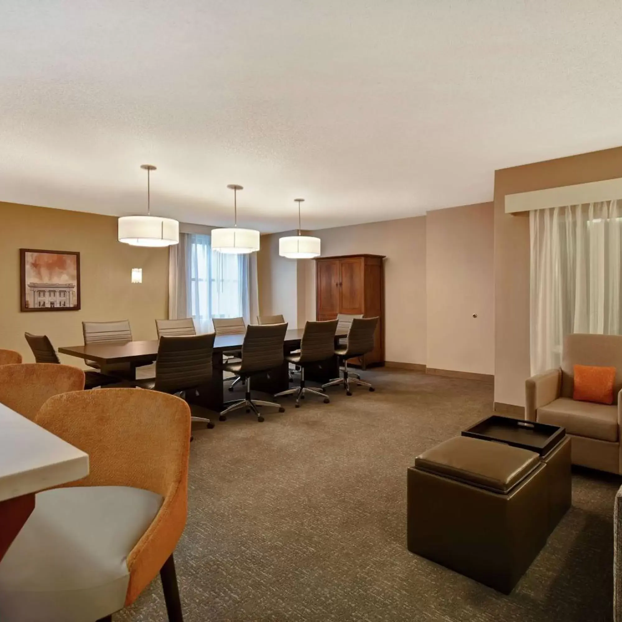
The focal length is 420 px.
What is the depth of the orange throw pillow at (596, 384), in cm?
311.9
